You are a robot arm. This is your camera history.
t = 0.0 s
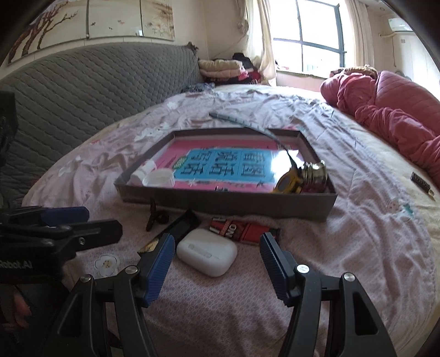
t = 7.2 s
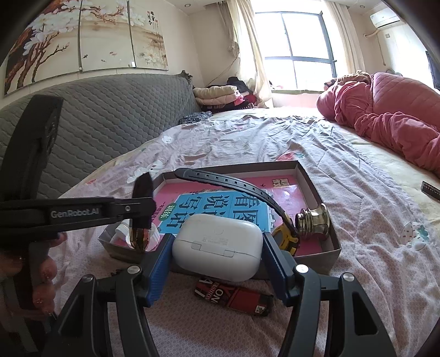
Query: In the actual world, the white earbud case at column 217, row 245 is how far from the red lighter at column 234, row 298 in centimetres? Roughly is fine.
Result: 8 centimetres
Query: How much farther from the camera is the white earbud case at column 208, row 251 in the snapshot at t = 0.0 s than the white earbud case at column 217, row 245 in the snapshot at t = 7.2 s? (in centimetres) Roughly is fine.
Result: 5 centimetres
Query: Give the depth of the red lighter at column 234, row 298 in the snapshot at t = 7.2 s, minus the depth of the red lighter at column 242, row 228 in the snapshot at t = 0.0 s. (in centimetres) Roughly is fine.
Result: -4 centimetres
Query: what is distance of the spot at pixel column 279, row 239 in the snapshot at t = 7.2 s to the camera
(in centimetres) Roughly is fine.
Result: 15 centimetres
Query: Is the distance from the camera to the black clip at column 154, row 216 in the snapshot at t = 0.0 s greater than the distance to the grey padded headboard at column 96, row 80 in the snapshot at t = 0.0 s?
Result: no
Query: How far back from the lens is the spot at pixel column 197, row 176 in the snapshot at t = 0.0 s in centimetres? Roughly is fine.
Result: 26 centimetres
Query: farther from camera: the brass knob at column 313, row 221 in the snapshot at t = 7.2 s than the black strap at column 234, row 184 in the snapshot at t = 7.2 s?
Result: yes
